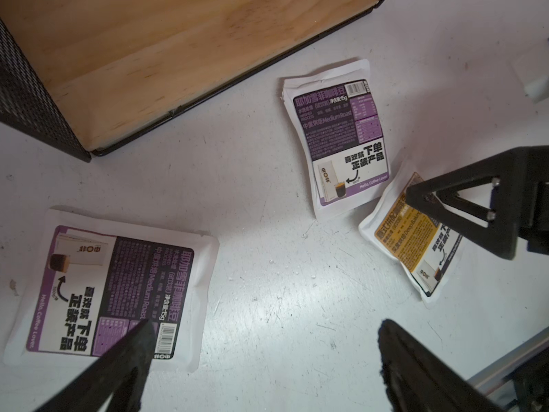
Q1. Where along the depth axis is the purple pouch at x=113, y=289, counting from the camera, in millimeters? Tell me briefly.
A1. 160 millimeters.

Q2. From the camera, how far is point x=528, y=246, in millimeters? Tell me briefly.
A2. Roughly 160 millimeters from the viewpoint.

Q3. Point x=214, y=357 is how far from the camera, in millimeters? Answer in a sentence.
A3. It's about 189 millimeters away.

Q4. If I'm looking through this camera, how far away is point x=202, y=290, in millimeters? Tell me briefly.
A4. 178 millimeters or so.

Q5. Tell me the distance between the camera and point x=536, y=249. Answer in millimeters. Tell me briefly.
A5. 157 millimeters, roughly.

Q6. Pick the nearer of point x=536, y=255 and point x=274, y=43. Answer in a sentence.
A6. The closer one is point x=274, y=43.

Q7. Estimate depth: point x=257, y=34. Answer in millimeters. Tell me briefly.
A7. Estimated at 189 millimeters.

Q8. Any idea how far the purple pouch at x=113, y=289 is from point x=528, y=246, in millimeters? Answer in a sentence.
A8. That's roughly 284 millimeters.

